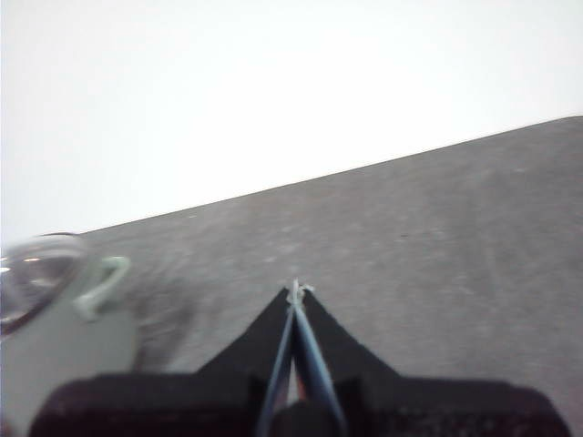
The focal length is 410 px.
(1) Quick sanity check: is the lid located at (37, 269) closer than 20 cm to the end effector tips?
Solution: no
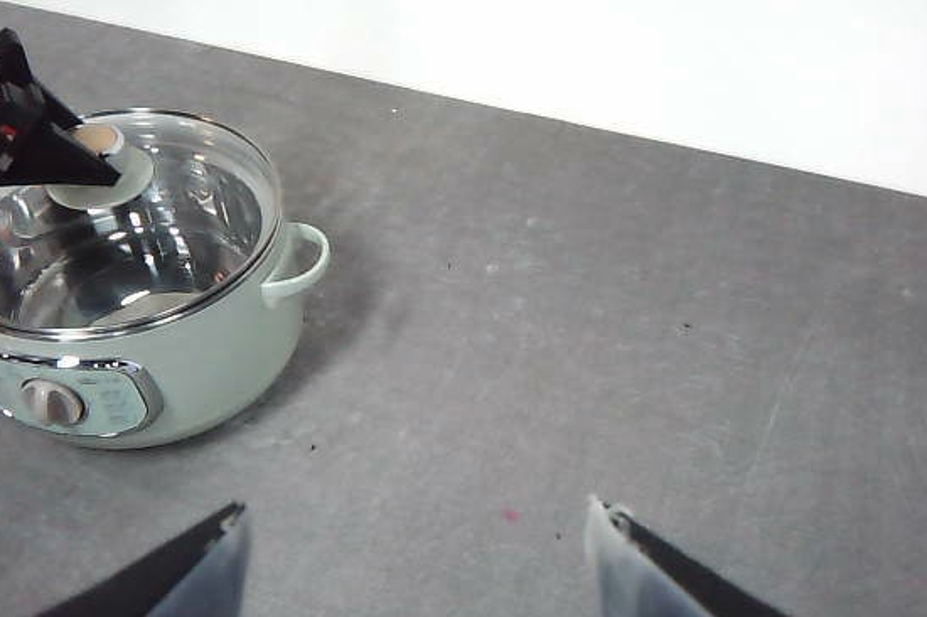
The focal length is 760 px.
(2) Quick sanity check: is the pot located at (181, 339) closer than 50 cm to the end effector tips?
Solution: yes
